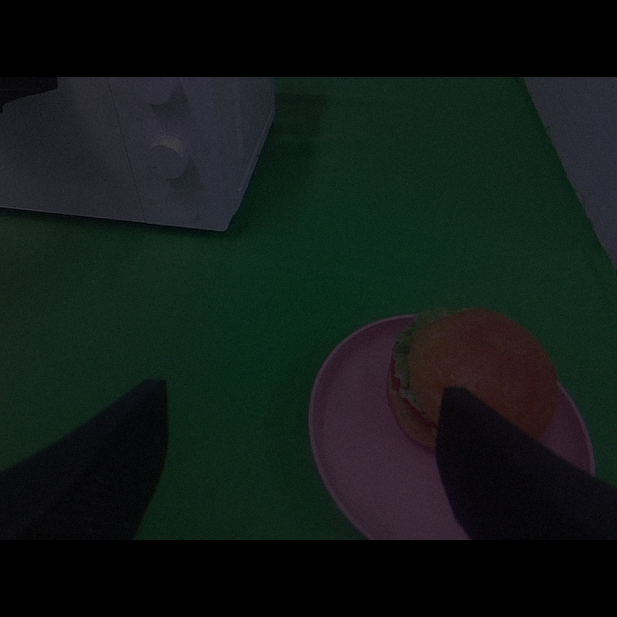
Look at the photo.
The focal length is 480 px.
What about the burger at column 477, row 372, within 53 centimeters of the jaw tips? Yes
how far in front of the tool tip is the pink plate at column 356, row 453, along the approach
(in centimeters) 19.1
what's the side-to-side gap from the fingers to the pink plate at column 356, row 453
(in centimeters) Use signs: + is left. -3.9
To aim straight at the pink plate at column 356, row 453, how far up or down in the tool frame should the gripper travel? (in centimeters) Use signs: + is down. +16.9
